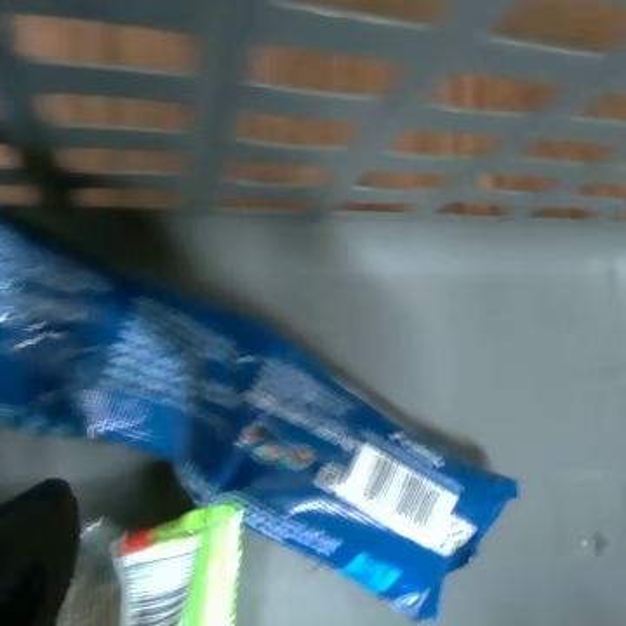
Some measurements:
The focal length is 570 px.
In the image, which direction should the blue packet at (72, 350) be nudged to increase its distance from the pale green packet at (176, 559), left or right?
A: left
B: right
A

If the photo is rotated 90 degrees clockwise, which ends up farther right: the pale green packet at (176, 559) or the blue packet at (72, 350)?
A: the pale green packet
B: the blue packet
B

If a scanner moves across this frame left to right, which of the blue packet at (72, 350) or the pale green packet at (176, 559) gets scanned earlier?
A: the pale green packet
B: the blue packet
B

